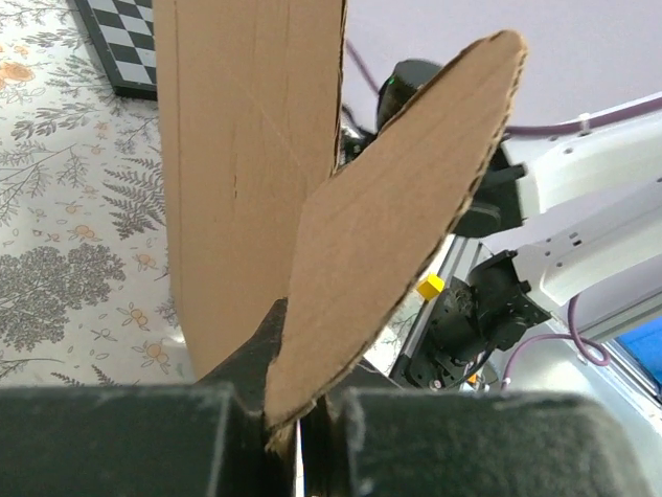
Q: Calculate the distance from the spot at pixel column 470, row 373 to the spot at pixel column 103, row 325. Report lengths in millimetres. Digits only.
A: 441
Q: What depth does the camera see the spot at pixel column 499, row 120 at? Report lengths in millimetres. Digits only.
A: 66
Q: Distance of the spot at pixel column 499, row 120 relative to the spot at pixel column 165, row 315? Report lengths in millimetres. Digits only.
A: 381
Q: quick q: the spot at pixel column 107, row 330 under 700 millimeters from the cam? Reply YES or NO.
A: YES
Q: nearer the camera? the spot at pixel column 103, row 325 or the spot at pixel column 498, row 28
A: spot at pixel column 103, row 325
Q: What distance is there between the spot at pixel column 436, row 230 and the spot at pixel column 498, row 28? Report lengths in millimetres. Digits only.
A: 746
